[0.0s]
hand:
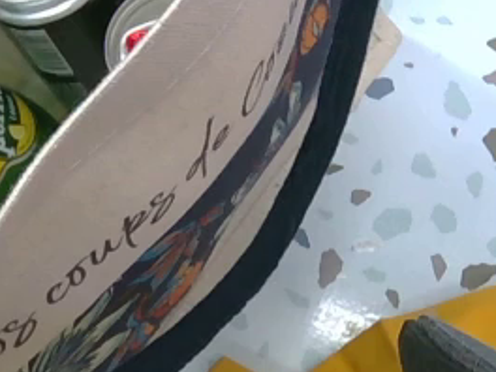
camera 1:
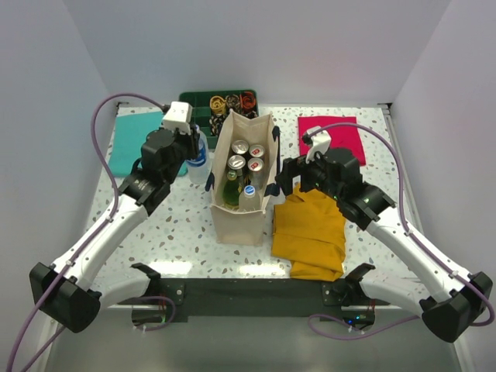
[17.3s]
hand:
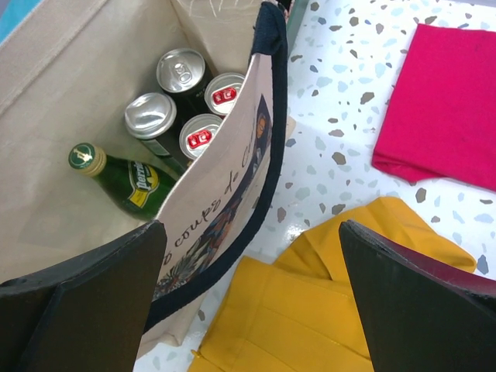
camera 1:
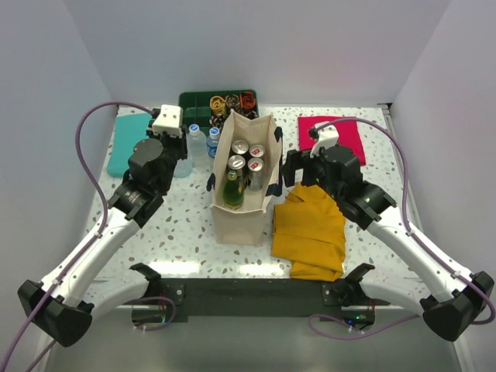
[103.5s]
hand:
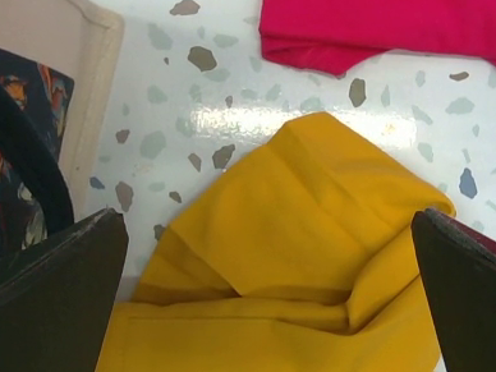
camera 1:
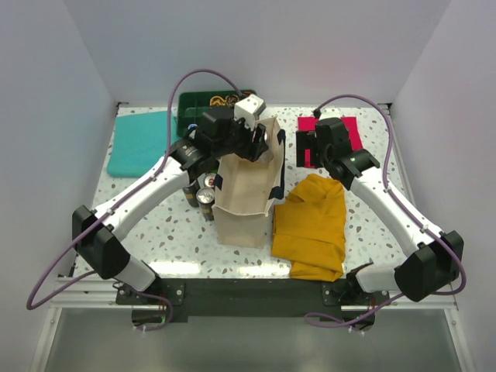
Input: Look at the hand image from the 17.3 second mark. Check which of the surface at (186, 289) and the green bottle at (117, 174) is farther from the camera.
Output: the green bottle at (117, 174)
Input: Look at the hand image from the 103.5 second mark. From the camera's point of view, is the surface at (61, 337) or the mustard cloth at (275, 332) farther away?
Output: the mustard cloth at (275, 332)
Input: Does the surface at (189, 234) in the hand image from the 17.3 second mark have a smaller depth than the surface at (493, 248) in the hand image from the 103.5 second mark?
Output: no
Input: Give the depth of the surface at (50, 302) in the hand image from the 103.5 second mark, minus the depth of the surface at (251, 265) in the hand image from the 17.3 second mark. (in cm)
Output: -25.2 centimetres
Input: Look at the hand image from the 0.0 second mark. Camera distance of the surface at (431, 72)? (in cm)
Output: 41.7 centimetres
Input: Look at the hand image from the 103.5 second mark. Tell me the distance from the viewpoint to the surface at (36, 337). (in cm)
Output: 9.8 centimetres
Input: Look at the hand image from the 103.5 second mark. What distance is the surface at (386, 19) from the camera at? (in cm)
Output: 33.6 centimetres
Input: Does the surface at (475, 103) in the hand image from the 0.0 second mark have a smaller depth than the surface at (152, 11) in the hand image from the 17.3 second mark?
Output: no
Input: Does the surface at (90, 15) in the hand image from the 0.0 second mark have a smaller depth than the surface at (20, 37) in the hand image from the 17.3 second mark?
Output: no
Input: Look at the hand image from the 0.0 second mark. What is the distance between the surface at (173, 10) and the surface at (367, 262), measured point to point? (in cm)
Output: 25.7 centimetres
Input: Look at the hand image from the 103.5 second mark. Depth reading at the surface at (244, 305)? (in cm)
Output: 31.9 centimetres
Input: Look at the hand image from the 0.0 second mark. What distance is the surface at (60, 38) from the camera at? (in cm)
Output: 29.6 centimetres
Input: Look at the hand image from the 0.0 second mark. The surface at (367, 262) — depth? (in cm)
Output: 38.7 centimetres
